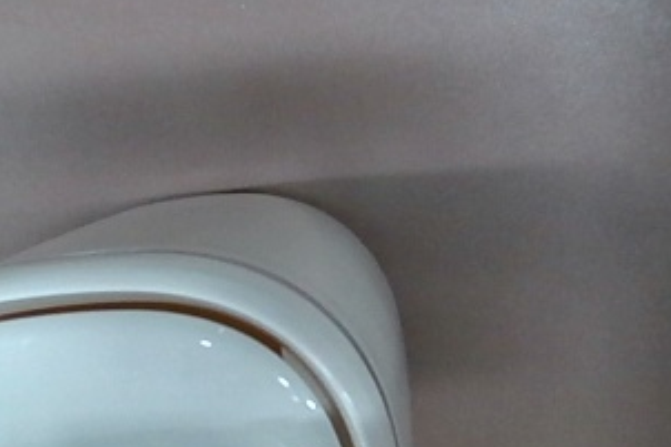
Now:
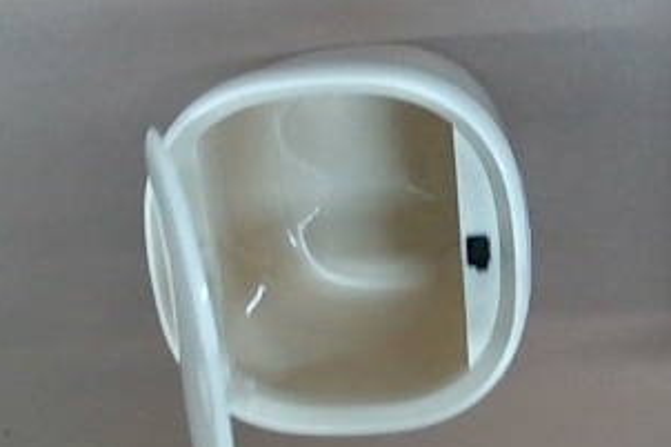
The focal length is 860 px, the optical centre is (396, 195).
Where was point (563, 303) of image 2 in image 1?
out of view
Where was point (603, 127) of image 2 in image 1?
[524, 295]
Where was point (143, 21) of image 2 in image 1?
out of view
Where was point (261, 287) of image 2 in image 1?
out of view
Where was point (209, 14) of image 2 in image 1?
[15, 155]
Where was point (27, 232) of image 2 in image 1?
out of view
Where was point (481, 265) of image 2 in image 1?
out of view
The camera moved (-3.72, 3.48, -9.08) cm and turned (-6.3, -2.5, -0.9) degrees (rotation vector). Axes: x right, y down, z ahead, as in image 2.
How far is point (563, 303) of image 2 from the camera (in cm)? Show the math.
Match in image 1: out of view, so can't triangulate
Estimated depth ≈ 42.8 cm
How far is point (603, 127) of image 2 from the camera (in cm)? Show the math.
Match in image 1: (524, 295)
Lens distortion: small
With the camera's turn undone = (524, 295) rotated by (6.3, 2.5, 0.9) degrees = (561, 203)
Parallax in y = 203 - 127 = 76 px
Pixels from centre = 203 - 195 = 8 px
Depth = (focal length · move down - pixels from centre · move ahead) / parallax = (860 · 3.48 - 8 · (-9.08)) / 76 = (2992.8 - (-72.64)) / 76 = 3065.44 / 76 = 40.3 cm
